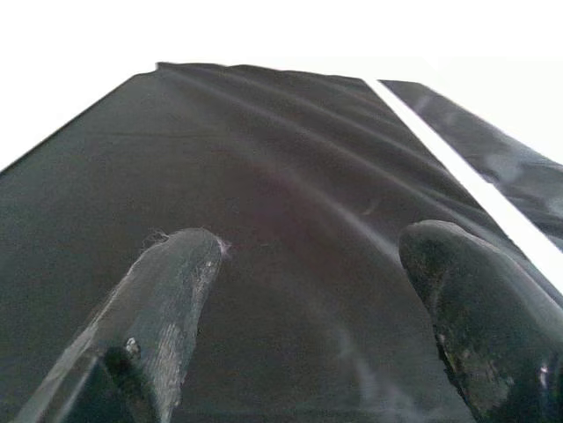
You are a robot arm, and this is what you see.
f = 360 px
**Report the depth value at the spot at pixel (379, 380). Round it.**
21 centimeters

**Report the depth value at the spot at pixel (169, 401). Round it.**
7 centimeters

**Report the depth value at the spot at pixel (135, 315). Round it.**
6 centimeters

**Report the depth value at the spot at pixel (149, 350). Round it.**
6 centimeters

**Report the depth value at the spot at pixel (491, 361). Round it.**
6 centimeters

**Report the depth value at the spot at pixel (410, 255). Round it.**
9 centimeters

